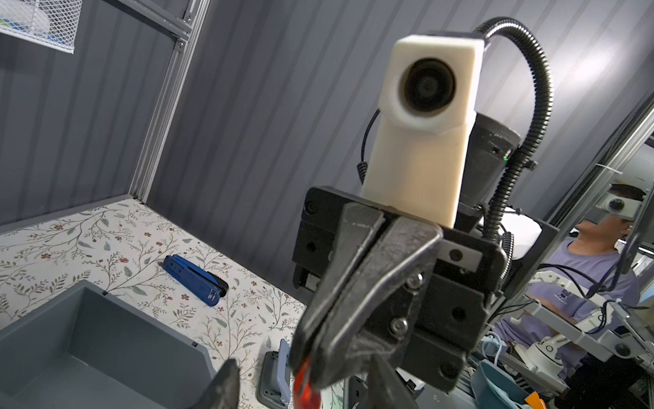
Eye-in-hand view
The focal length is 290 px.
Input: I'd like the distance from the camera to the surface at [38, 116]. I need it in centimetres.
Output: 47.3 cm
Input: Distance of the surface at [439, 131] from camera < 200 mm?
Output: yes
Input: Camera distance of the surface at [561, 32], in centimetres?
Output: 68.0 cm
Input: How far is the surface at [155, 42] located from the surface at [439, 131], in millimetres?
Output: 771 mm
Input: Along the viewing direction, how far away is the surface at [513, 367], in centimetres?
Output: 118.2 cm
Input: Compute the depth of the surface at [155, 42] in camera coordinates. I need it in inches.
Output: 25.7 in
